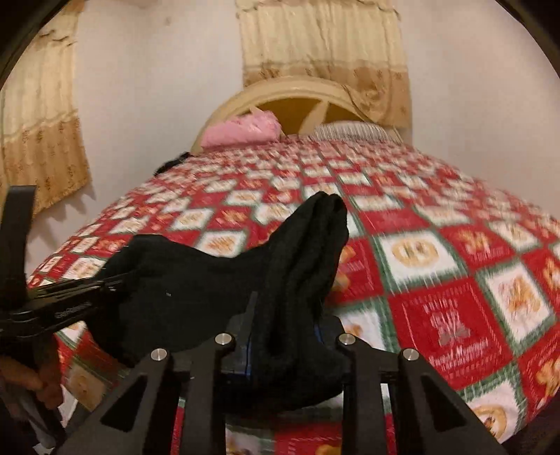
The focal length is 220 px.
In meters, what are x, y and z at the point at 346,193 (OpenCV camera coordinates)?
(0.140, -0.102, 0.445)

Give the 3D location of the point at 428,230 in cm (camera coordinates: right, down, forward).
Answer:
(19.3, -1.3, 23.4)

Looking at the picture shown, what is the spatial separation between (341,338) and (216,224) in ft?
1.160

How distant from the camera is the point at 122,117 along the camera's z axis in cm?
132.7

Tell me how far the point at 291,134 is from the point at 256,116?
0.356 metres

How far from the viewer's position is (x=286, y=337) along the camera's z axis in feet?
0.275

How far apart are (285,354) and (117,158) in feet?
6.885

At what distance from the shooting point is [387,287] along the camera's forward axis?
0.170m

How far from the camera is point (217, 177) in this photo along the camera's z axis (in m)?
0.700

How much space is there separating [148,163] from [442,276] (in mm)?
2388

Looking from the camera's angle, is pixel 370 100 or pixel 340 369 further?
pixel 370 100

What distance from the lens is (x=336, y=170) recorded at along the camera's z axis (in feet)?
2.063

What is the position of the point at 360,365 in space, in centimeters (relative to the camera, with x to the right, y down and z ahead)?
(2.7, 4.2, 6.0)

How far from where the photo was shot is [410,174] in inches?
22.17

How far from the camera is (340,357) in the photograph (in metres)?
0.068

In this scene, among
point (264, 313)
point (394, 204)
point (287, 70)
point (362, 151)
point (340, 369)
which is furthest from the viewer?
point (287, 70)

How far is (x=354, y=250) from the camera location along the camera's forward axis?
0.224 m

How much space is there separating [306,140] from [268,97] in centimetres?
62.5

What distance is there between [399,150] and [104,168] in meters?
2.130

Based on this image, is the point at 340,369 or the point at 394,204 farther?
the point at 394,204

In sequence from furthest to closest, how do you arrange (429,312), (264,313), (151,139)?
(151,139)
(429,312)
(264,313)

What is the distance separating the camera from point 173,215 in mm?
465
